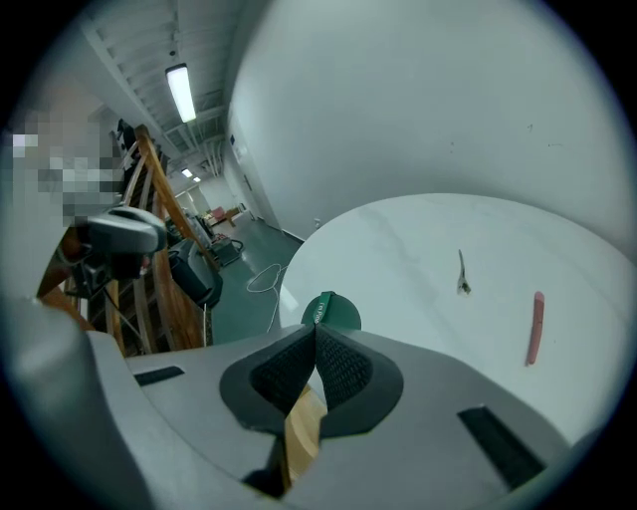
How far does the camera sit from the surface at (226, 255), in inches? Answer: 83.9 inches.
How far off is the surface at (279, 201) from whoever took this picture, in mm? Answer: 1921 millimeters or so.
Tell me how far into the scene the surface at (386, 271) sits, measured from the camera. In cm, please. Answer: Looks like 22.5 centimeters.
